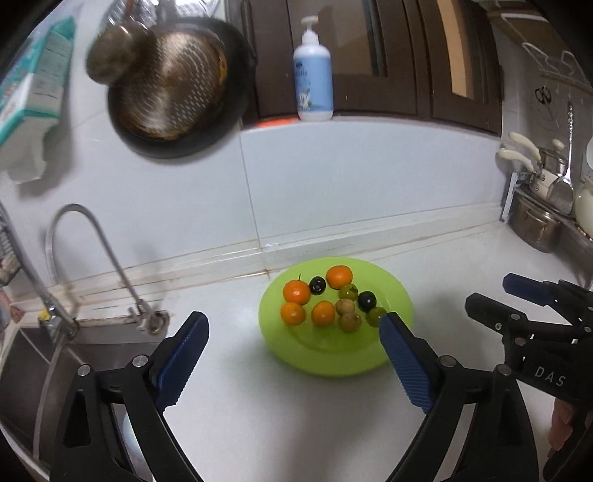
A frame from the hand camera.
Camera-to-pump bottle located at x=313, y=74 range?
1) 48.5 inches
2) 22.3 inches
3) 10.3 inches
4) 4.7 inches
Answer: 3) 10.3 inches
Give me the range from the camera to the curved tap located at x=105, y=240.
1) 2.4 inches
2) 4.8 inches
3) 9.3 inches
Answer: 3) 9.3 inches
Need depth of the pan located at x=178, y=89 from the camera.
1) 16.0 inches
2) 3.9 inches
3) 7.9 inches
Answer: 3) 7.9 inches
distance camera the lime-green plate located at x=393, y=293
1) 19.9 inches
2) 7.7 inches
3) 12.4 inches
Answer: 3) 12.4 inches
What distance is the surface at x=336, y=168 from the camera at?
1) 13.7 inches
2) 8.0 inches
Answer: 1) 13.7 inches
camera distance: the surface at x=269, y=284 less than the surface at x=474, y=302?
1) Yes
2) No
Answer: 2) No
